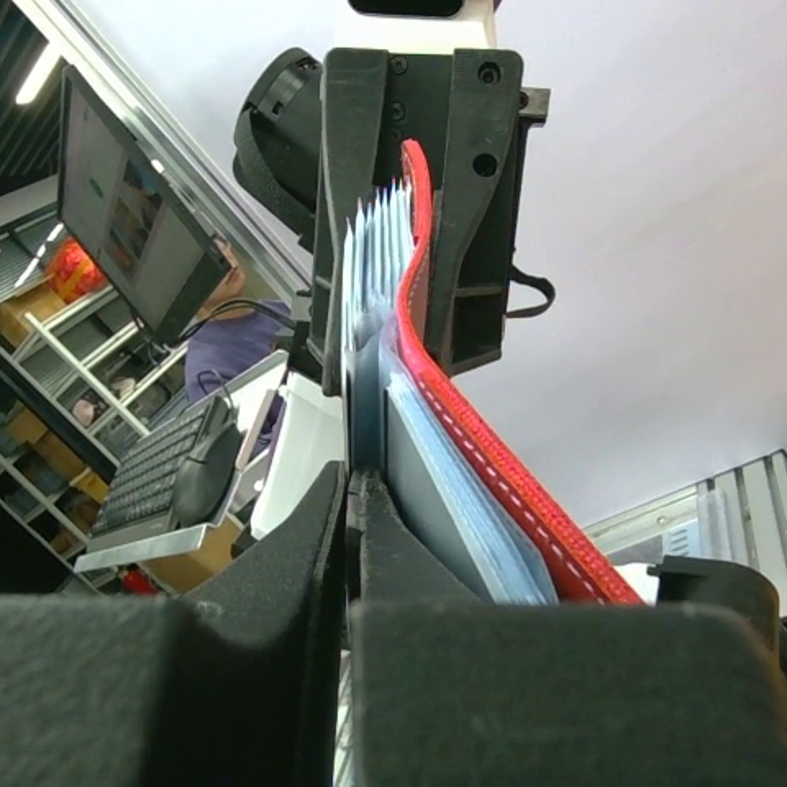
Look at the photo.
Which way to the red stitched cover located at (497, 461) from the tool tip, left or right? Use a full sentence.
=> Measured against the claw, the red stitched cover located at (497, 461) lies right.
